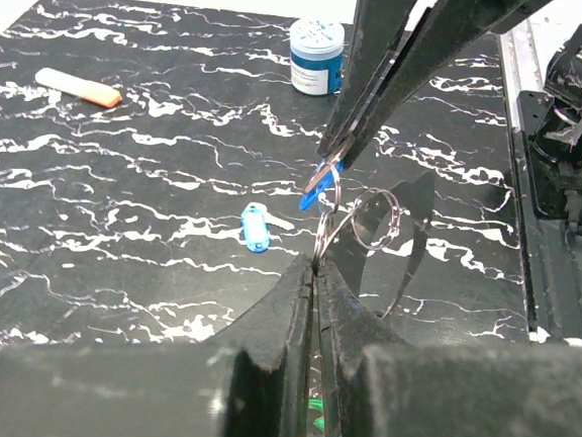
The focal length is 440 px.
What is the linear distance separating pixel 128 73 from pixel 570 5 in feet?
2.07

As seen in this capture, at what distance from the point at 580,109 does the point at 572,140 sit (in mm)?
48

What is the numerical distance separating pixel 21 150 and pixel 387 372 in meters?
0.56

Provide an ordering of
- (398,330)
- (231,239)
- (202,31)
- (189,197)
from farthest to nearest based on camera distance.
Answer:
(202,31), (189,197), (231,239), (398,330)

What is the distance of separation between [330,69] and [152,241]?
28.2cm

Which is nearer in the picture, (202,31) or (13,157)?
(13,157)

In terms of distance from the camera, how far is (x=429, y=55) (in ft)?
0.41

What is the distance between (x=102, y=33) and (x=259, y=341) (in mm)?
680

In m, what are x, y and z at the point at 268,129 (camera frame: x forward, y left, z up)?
(0.510, 0.025, 0.103)

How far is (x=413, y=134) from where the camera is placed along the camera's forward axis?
49.9cm

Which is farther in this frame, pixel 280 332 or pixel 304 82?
pixel 304 82

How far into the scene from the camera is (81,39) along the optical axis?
62.9 cm

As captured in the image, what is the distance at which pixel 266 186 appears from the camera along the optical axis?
459mm

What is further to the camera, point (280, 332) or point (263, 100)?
point (263, 100)

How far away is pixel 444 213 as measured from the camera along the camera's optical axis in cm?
42.9

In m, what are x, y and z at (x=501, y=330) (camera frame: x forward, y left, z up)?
(0.357, -0.178, -0.094)

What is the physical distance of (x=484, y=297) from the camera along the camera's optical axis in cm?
37.5

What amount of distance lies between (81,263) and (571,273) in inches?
17.76

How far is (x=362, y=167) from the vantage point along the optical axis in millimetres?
470

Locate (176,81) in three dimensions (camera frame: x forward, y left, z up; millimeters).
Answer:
(568, 146, 176)

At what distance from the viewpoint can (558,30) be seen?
61.8 cm

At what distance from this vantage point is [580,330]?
354mm

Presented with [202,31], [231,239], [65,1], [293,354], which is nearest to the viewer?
[293,354]
